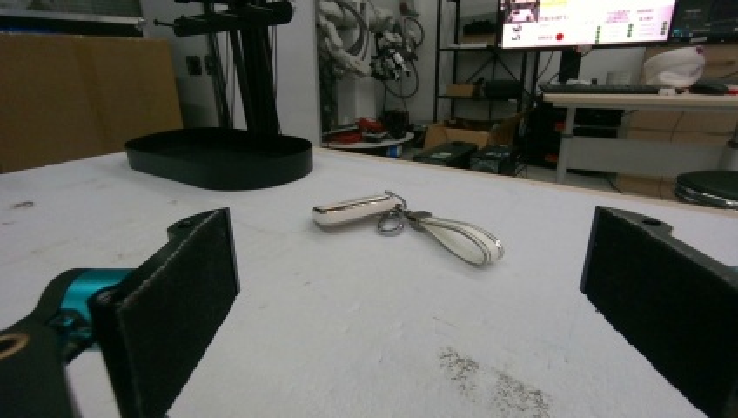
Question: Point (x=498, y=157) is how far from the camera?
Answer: 1.75 m

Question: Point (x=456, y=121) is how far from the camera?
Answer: 2.89 m

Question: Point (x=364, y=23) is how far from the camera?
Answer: 2.91 m

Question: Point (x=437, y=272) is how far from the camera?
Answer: 0.25 m

